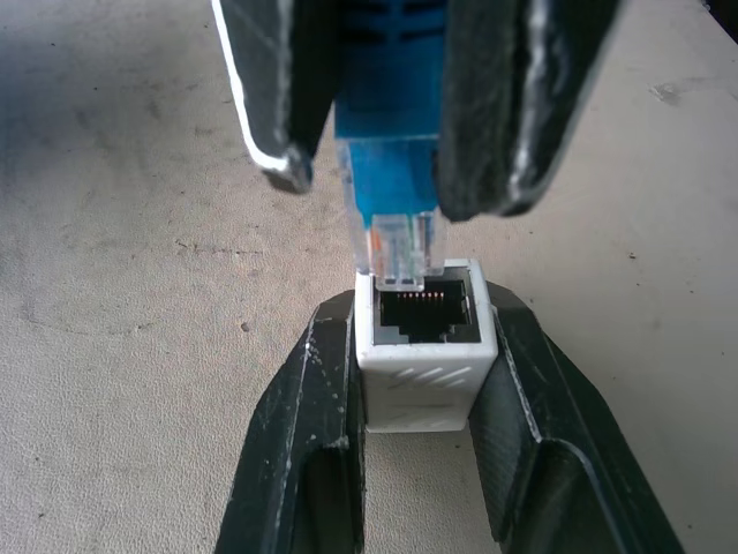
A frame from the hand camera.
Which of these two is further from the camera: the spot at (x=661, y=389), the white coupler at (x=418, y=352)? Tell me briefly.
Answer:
The spot at (x=661, y=389), it's more distant.
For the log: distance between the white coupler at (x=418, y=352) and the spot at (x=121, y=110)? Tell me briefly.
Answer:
Roughly 119 millimeters.
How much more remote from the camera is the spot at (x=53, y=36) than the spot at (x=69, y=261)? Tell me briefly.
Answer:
It's 42 millimeters farther away.
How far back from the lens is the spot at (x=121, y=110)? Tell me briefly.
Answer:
Roughly 133 millimeters.
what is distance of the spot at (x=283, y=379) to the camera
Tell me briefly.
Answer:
75 millimeters or so.
